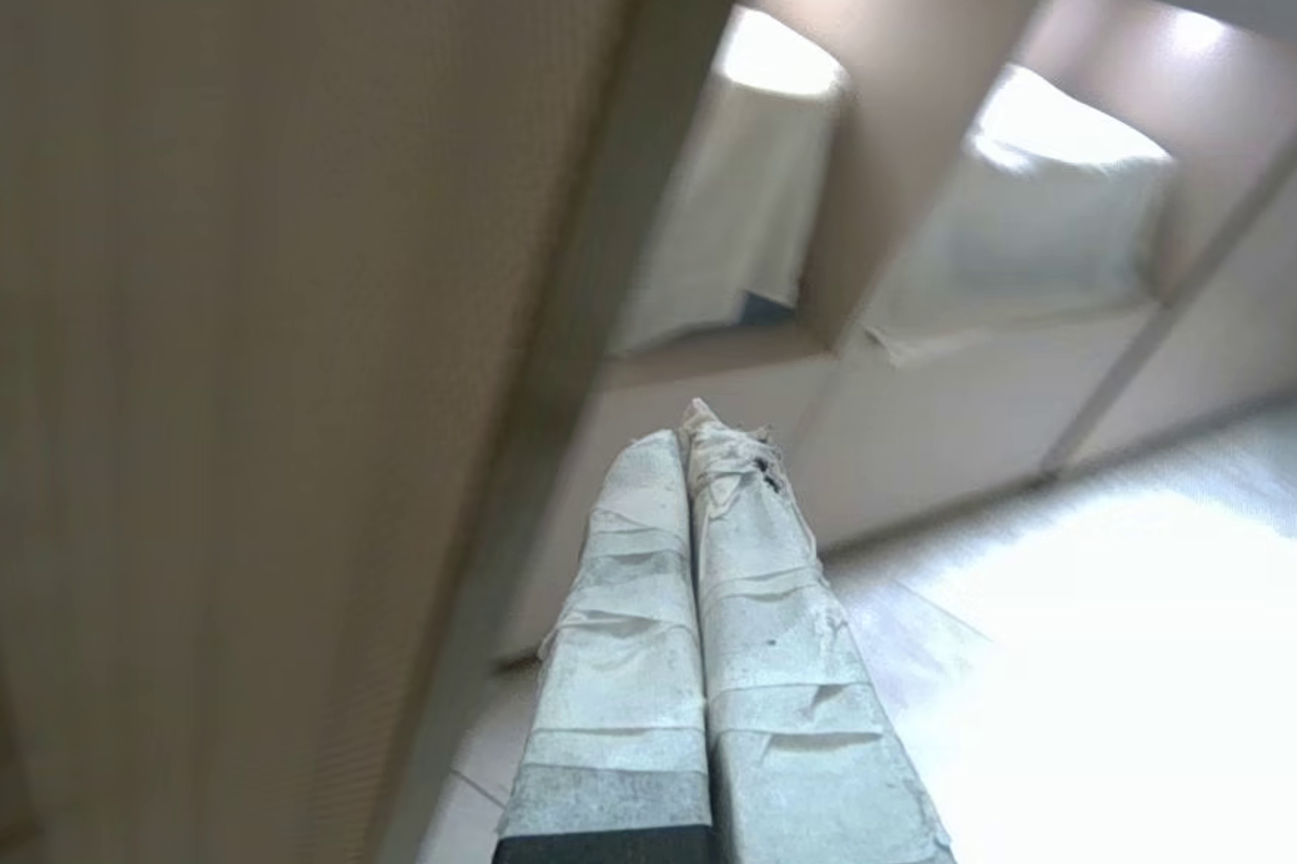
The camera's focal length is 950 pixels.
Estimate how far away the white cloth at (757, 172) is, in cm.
93.4
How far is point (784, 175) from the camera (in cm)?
95.7
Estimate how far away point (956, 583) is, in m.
1.696
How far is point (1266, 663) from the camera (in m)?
1.778
